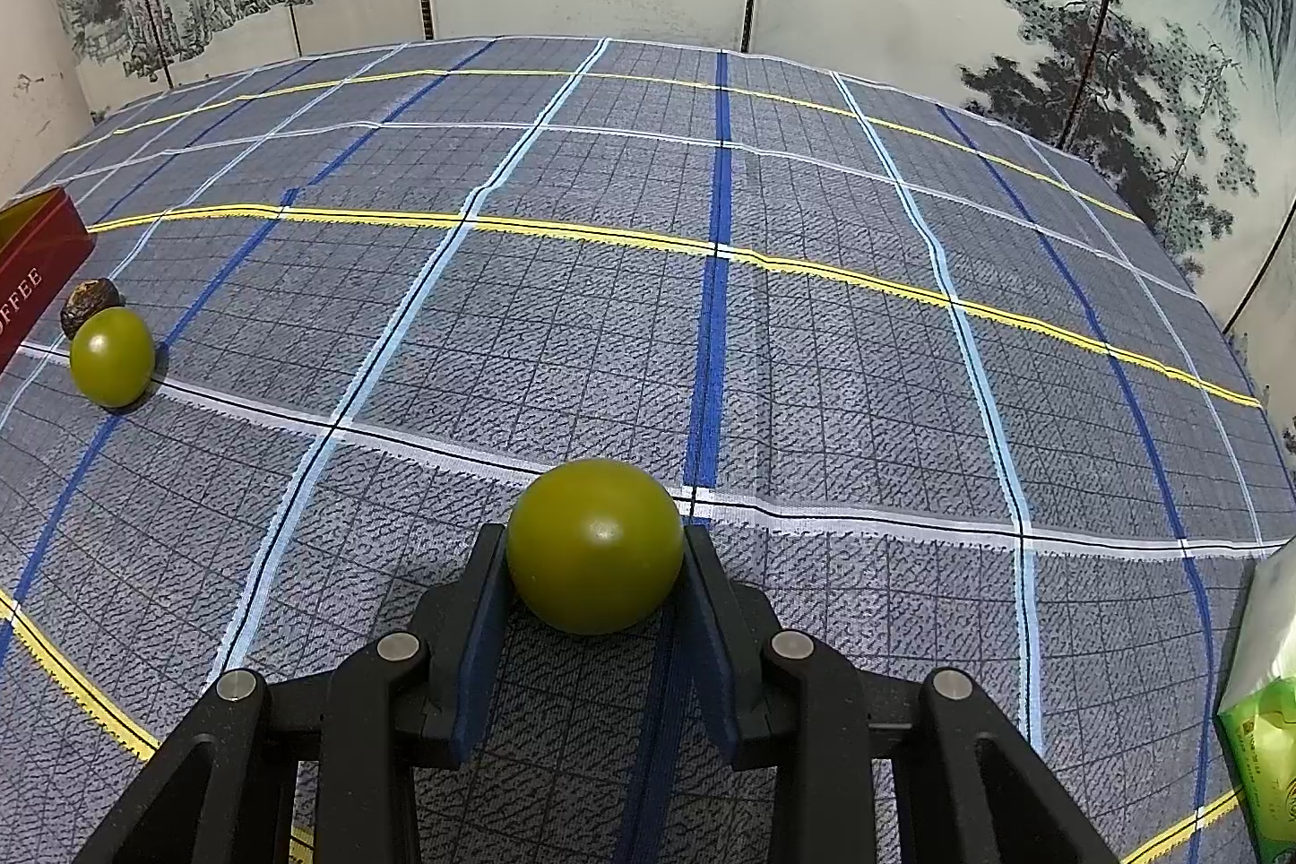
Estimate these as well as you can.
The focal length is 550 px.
**Could a parallel gripper set to 6 cm close around the green fruit at <596, 535>?**
Yes.

**For this image, determine the depth of the green fruit at <596, 535>. I need it in cm. No need to be exact. Digits only.**
10

